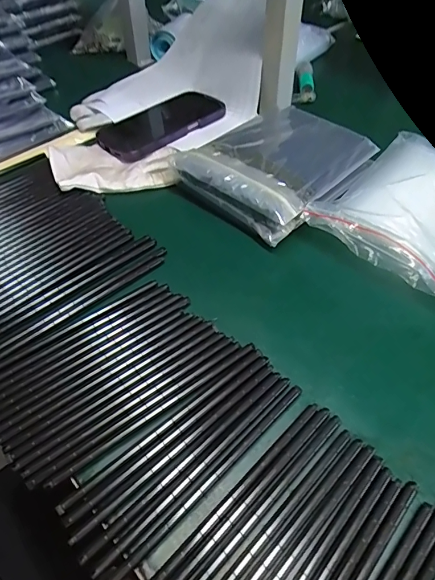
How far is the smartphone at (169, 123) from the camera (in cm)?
54.2
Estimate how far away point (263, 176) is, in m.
0.443
